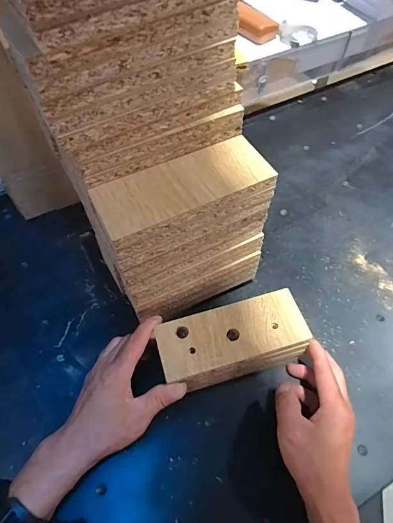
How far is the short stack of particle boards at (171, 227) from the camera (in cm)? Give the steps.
Edges: (105, 234), (276, 173)
Physical size ≈ 21.0 cm
Apparent size = sqrt((276 - 105)^2 + (234 - 173)^2) = 182 px
Focal length ≈ 360 px
Depth = focal length * physical size / apparent size = 360 * 21.0 / 182 = 41.5 cm
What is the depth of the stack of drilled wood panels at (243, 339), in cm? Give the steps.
Edges: (160, 362), (305, 320)
Physical size ≈ 17.6 cm
Apparent size = sqrt((305 - 160)^2 + (362 - 320)^2) = 151 px
Depth = focal length * physical size / apparent size = 360 * 17.6 / 151 = 42.0 cm
